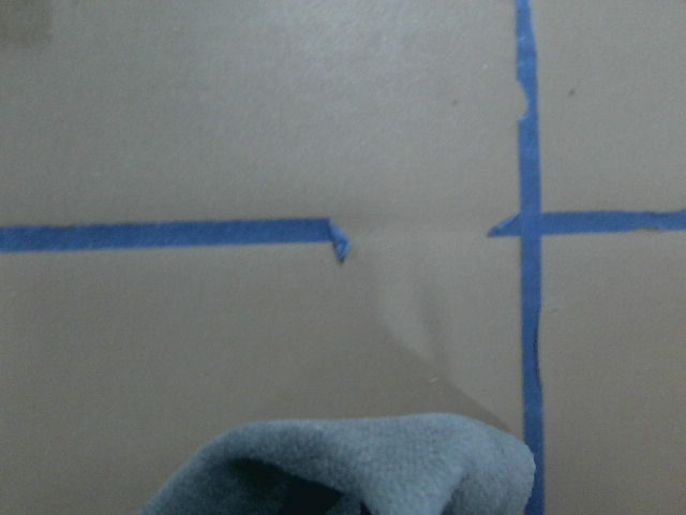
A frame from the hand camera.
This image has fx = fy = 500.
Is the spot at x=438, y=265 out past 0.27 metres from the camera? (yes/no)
No
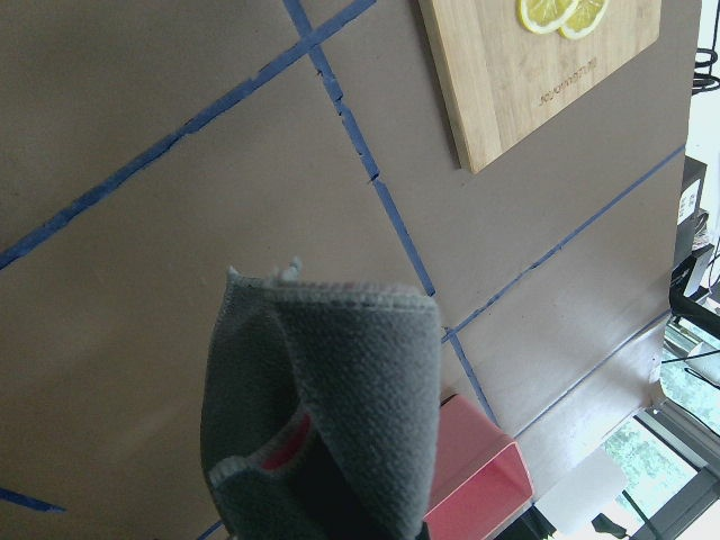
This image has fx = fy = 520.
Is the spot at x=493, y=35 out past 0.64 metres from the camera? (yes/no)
No
